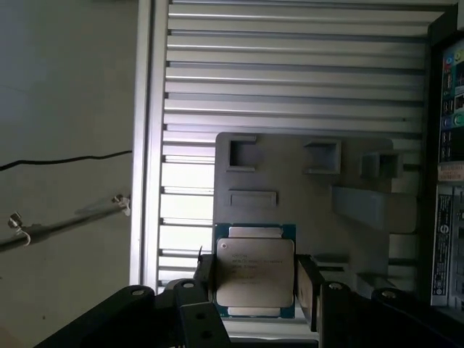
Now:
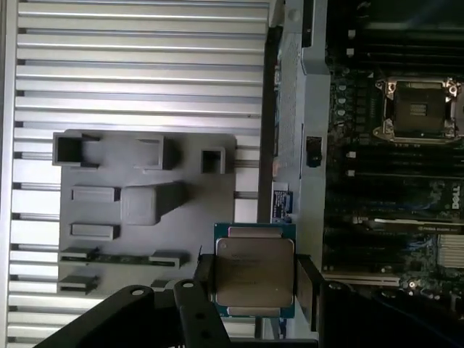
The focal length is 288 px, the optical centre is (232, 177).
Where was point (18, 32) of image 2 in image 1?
[168, 34]
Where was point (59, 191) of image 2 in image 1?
[211, 195]
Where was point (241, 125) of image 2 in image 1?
[395, 129]
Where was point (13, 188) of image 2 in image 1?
[161, 192]
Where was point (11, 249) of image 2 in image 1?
[159, 254]
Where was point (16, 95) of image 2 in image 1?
[164, 97]
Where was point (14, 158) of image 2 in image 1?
[162, 161]
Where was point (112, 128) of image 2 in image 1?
[266, 131]
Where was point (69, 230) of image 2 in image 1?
hidden
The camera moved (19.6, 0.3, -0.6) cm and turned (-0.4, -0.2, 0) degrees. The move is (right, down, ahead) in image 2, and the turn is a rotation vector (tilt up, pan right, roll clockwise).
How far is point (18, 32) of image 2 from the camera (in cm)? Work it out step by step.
Match in image 1: (168, 34)
Lens distortion: small
Corrected for the turn = (168, 34) rotated by (0.4, 0.2, 0) degrees = (169, 32)
Parallax in x = 169 - 18 = 151 px
Pixels from centre = 169 - 232 = -63 px
Depth = (focal length * move right - pixels from centre * move ahead) / parallax = (288 * 19.6 - (-63) * (-0.6)) / 151 = (5644.8 - 37.8) / 151 = 5607 / 151 = 37.1 cm
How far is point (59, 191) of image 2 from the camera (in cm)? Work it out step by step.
Match in image 1: (211, 195)
Lens distortion: small
Corrected for the turn = (211, 195) rotated by (0.4, 0.2, 0) degrees = (212, 193)
Parallax in x = 212 - 59 = 153 px
Pixels from centre = 212 - 232 = -20 px
Depth = (focal length * move right - pixels from centre * move ahead) / parallax = (288 * 19.6 - (-20) * (-0.6)) / 153 = (5644.8 - 12) / 153 = 5632.8 / 153 = 36.8 cm
